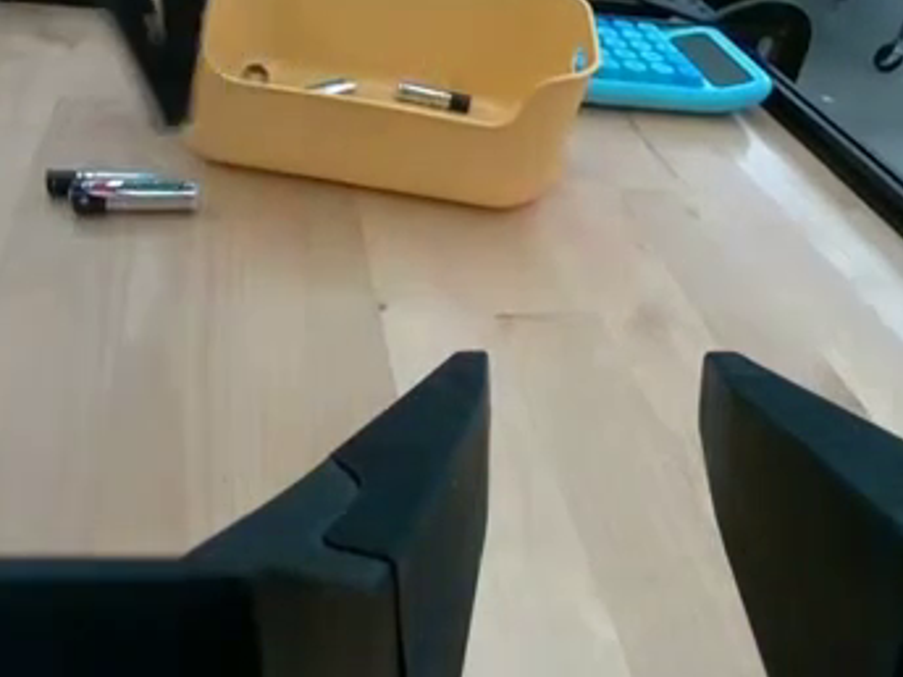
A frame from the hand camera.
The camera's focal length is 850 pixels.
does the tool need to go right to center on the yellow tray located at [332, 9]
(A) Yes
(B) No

B

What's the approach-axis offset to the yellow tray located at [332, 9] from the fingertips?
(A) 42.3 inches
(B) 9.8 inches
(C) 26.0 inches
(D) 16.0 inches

D

